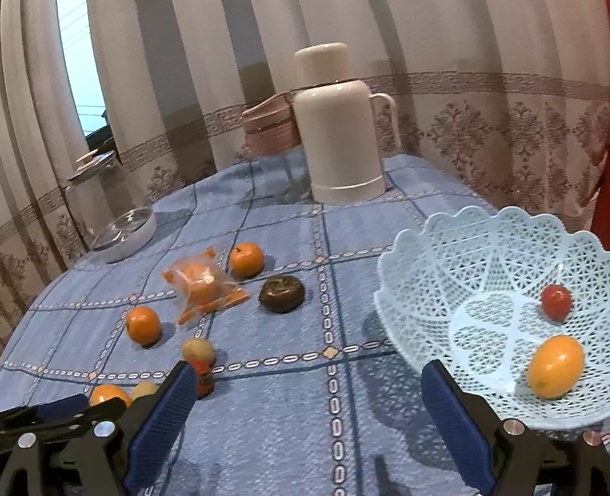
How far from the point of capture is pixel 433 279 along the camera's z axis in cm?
24.2

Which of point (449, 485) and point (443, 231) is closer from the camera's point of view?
point (449, 485)

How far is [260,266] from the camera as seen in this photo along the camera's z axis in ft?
1.135

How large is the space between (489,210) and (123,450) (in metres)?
0.451

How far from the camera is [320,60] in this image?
1.244 feet

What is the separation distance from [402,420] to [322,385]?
62 mm

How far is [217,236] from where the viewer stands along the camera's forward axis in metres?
0.462

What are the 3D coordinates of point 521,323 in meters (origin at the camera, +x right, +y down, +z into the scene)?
(0.172, 0.055, 0.194)

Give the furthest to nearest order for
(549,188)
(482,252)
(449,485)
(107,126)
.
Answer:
(107,126) > (549,188) > (482,252) > (449,485)

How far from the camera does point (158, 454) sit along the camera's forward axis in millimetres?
67

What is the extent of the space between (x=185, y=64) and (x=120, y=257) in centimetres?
44.1

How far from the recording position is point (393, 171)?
0.536 m

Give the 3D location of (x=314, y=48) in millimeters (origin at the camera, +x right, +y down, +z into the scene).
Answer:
(13, -285, 372)

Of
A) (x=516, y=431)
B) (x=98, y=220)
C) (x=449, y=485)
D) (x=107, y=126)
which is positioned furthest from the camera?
(x=107, y=126)

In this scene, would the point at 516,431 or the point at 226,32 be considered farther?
the point at 226,32

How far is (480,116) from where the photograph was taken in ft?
2.057

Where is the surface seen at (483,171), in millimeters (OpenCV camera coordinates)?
(460, -209, 692)

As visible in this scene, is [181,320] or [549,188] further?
[549,188]

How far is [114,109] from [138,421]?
0.707m

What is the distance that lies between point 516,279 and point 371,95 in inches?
12.77

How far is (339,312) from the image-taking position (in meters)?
0.264

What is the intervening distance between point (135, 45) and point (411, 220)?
69.9cm

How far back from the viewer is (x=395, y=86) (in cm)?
61.2
